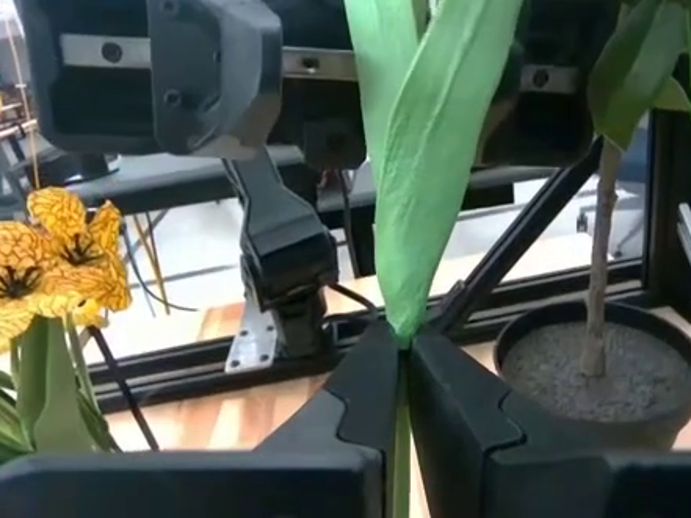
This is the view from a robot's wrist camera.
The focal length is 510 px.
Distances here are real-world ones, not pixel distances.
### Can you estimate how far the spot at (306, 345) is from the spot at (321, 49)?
0.375 m

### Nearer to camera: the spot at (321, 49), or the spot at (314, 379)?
The closer one is the spot at (321, 49).

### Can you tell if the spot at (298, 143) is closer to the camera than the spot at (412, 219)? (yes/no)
No.

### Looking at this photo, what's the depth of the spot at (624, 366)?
The depth is 0.314 m.

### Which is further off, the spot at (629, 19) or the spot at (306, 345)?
That's the spot at (306, 345).

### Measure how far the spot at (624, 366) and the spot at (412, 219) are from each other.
About 0.283 m apart.

